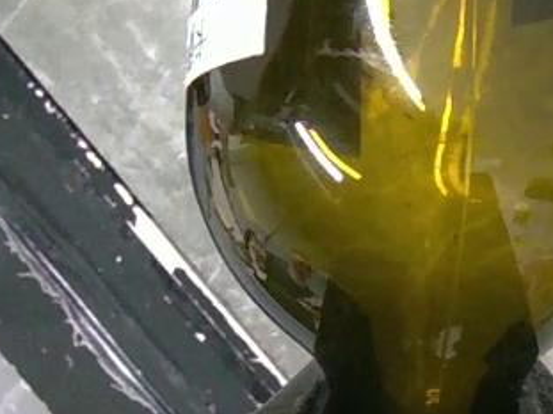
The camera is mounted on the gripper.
<question>Ranking the spot at pixel <123, 217> and the spot at pixel <336, 143> by distance from the camera, which comes out farther?</question>
<answer>The spot at pixel <123, 217>.</answer>
<question>What depth would a depth sensor at the camera report for the spot at pixel <388, 130> (cm)? Roughly is fine.</question>
<answer>9 cm.</answer>
<question>Which is the more distant of the spot at pixel <488, 153> and the spot at pixel <130, 2>?</question>
<answer>The spot at pixel <130, 2>.</answer>
<question>Distance of the spot at pixel <466, 240> from camera < 20 cm? Yes or no?</question>
<answer>Yes.</answer>
<question>how far away is the spot at pixel <434, 269> from the spot at pixel <336, 143>
(in cm) Roughly is fine.</question>
<answer>2 cm.</answer>
<question>In this picture, how far from the camera is the spot at pixel <434, 269> (cm)? Roughly is fine.</question>
<answer>10 cm.</answer>
<question>how far is the spot at pixel <130, 2> from the spot at pixel <123, 217> in real life
(in cm) Roughly is fine.</question>
<answer>10 cm.</answer>
